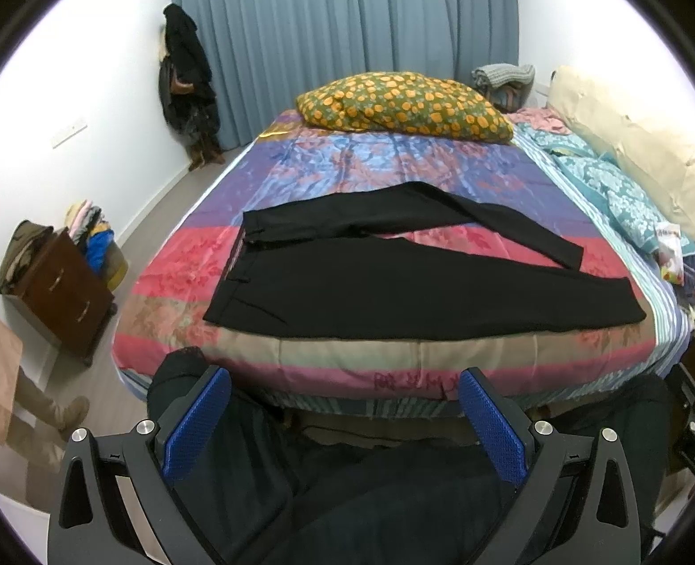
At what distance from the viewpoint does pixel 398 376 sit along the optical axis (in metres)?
0.36

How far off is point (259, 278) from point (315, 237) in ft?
0.45

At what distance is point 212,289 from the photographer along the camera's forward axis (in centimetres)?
46.2

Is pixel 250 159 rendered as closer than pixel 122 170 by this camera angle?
Yes

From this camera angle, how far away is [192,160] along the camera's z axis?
2.10 metres

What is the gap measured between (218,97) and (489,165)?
7.901ft

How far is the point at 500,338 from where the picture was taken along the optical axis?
1.181 ft

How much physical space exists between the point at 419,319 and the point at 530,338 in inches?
7.53

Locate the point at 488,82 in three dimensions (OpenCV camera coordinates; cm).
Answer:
(116.9, -165.4, 156.1)

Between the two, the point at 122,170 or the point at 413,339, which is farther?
the point at 122,170

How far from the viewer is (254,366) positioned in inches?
14.80

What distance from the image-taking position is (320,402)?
44.8 cm

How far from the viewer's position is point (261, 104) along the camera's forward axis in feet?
6.68

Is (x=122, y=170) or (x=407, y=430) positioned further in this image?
(x=122, y=170)

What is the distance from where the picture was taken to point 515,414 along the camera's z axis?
0.231ft

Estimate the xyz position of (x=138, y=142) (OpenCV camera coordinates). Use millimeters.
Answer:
(-1574, -1078, 1402)

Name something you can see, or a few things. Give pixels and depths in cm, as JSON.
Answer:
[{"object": "bed", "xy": [391, 352], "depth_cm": 36.3}]

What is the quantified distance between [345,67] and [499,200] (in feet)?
6.56
